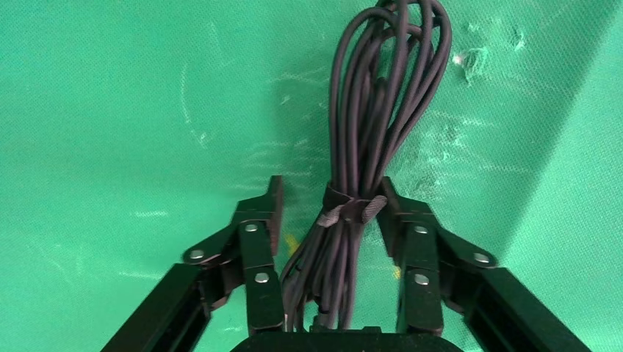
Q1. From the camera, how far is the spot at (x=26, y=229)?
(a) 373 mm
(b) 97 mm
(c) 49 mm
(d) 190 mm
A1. (d)

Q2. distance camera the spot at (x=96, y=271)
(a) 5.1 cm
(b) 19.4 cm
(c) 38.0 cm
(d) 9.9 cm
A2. (b)

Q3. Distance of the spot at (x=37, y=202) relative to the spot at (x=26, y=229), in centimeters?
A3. 2.2 cm.

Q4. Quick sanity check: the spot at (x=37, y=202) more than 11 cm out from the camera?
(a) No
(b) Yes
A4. (b)

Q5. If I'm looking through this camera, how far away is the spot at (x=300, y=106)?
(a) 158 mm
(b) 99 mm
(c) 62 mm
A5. (a)

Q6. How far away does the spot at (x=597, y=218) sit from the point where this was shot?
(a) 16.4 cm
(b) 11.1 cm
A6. (a)

